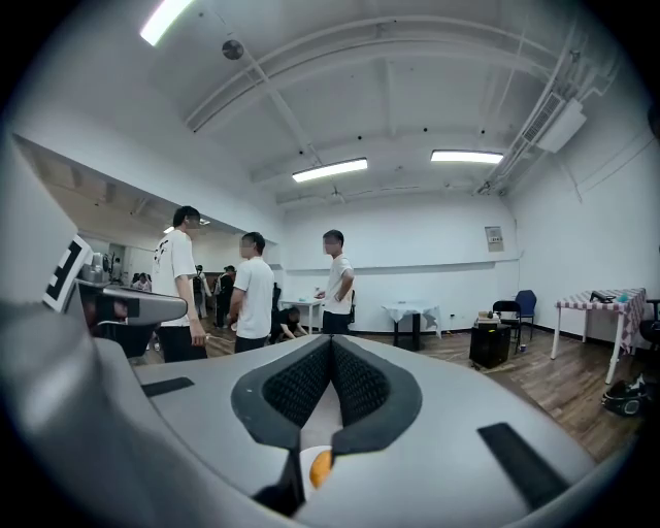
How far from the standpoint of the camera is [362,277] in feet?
11.815

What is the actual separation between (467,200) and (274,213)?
4898 millimetres

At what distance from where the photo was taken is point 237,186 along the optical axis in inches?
109.47

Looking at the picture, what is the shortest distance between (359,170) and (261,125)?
6.884 ft

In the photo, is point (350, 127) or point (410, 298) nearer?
point (350, 127)

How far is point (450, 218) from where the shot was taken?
9.957ft

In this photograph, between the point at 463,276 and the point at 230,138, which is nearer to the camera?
the point at 230,138

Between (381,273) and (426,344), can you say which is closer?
(426,344)

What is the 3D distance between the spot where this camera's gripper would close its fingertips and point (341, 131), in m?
3.074

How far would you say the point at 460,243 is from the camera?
9.558ft

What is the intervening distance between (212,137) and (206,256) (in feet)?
16.578

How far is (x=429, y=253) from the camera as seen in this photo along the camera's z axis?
3.136 meters

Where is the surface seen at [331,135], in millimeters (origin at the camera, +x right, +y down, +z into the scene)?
(-1, -2152, 2304)

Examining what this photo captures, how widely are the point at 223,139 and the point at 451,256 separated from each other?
5.177 metres

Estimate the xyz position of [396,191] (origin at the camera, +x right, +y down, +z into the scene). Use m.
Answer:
(1.541, -1.621, 3.395)

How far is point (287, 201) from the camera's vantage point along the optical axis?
3.972 m

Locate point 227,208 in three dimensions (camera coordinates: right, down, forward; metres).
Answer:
(-1.983, -0.966, 2.588)

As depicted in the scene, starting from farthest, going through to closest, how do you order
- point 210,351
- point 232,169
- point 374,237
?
point 374,237 → point 232,169 → point 210,351

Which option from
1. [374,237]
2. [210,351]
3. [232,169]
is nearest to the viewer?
[210,351]

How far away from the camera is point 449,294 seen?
9.578ft

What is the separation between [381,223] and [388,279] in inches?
52.50

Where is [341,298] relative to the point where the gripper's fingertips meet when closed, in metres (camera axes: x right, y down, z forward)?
(0.110, 0.340, 1.436)

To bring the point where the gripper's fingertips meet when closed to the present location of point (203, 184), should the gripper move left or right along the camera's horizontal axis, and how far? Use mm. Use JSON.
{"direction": "left", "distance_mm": 2159}

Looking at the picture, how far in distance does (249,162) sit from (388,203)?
10.816 ft

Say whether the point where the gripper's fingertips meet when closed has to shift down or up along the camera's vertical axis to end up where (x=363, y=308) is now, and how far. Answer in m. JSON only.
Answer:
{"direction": "down", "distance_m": 1.088}

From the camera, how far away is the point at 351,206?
12.590 ft

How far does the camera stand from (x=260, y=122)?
1.943 m
